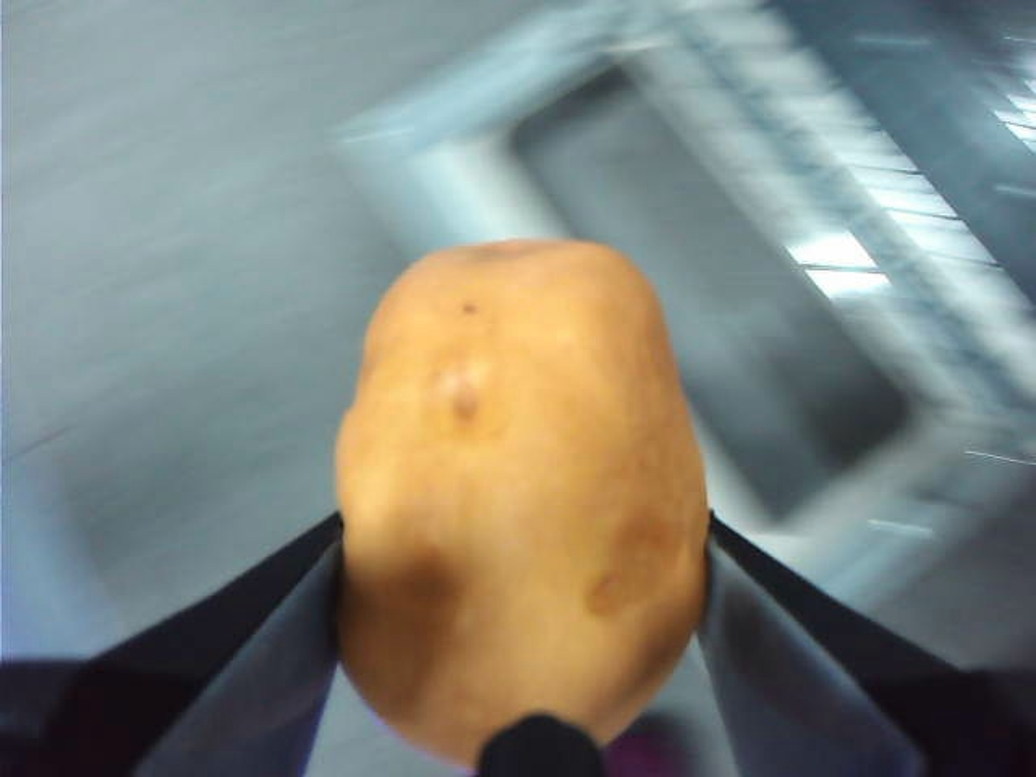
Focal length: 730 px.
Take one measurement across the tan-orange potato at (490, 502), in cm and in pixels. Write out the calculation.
Physical size ≈ 5.6 cm
Edges: (341, 505), (705, 498)
Size in the image = √((705 - 341)² + (505 - 498)²) = 364 px
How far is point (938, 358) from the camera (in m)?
0.341
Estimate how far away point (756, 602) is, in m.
0.102
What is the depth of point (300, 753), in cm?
10.4
